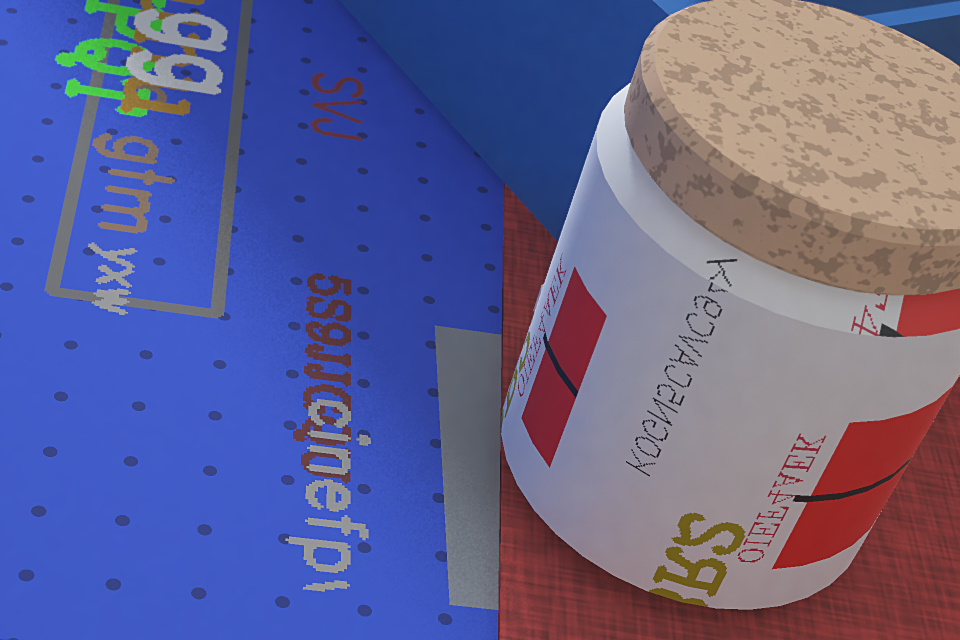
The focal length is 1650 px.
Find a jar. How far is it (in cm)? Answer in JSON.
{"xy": [746, 304], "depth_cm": 28.7}
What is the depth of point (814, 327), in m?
0.286
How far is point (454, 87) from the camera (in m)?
0.451
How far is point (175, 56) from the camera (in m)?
0.452
